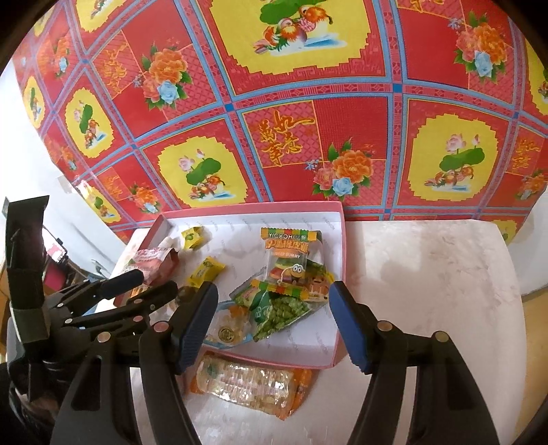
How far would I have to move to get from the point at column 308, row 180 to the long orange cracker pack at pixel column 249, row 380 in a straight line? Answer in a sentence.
The estimated distance from the long orange cracker pack at pixel column 249, row 380 to the point at column 308, row 180 is 202mm.

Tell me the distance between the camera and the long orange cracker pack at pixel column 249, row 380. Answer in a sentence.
The long orange cracker pack at pixel column 249, row 380 appears at a camera distance of 139mm.

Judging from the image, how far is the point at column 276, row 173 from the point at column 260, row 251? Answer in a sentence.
The estimated distance from the point at column 260, row 251 to the point at column 276, row 173 is 92mm.

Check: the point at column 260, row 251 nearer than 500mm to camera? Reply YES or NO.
YES.

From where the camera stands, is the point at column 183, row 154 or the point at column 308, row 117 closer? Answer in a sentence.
Between the point at column 183, row 154 and the point at column 308, row 117, the one closer to the camera is the point at column 308, row 117.

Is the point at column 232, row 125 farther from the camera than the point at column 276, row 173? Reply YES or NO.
NO.

